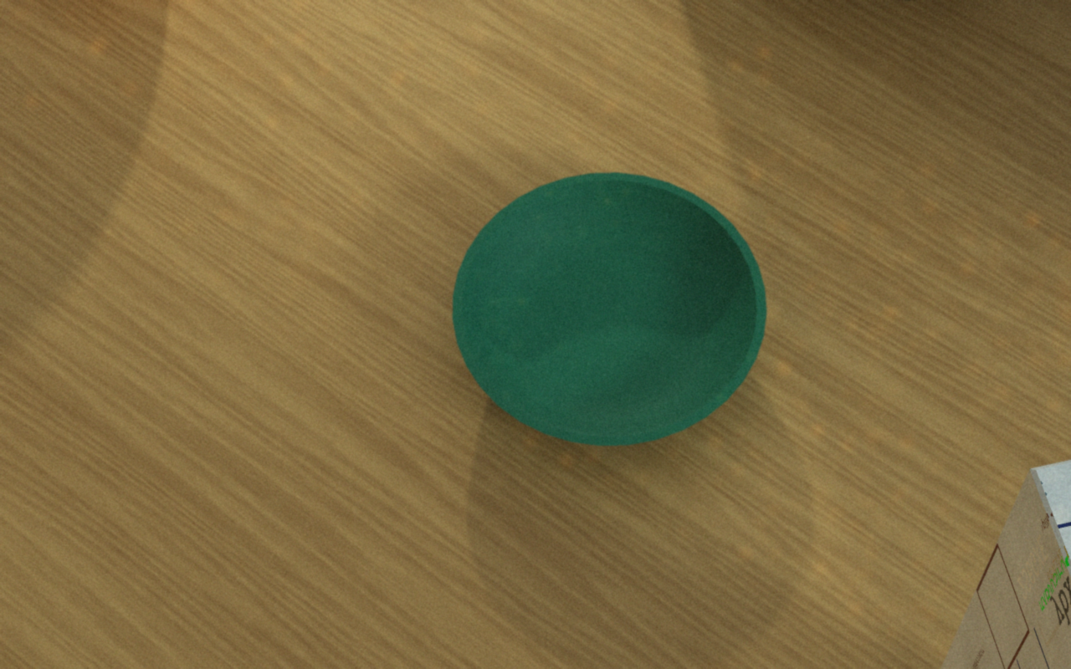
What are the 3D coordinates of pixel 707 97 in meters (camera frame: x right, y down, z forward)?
(0.058, -0.080, 0.674)

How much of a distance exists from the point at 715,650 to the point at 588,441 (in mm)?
71

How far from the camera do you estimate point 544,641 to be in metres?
0.583

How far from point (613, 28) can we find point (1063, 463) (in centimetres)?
35.4

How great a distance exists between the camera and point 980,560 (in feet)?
1.940

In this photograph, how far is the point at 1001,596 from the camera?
40.1cm

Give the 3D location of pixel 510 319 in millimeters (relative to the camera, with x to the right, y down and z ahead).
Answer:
(-8, -5, 629)

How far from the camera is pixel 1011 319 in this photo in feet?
2.067

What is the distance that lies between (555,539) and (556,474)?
2.1 cm

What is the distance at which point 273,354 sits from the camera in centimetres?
63.1

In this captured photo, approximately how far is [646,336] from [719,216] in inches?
1.74

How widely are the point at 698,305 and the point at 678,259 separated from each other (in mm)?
17

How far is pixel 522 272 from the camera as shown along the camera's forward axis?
63.5cm

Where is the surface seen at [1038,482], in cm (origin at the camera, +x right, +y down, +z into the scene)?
(9.1, 2.7, 36.5)

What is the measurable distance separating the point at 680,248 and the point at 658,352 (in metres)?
0.036

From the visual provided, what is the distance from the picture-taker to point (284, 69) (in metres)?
0.684

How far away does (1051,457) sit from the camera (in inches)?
23.89

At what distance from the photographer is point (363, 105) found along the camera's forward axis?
676 millimetres

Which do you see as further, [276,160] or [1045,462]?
[276,160]
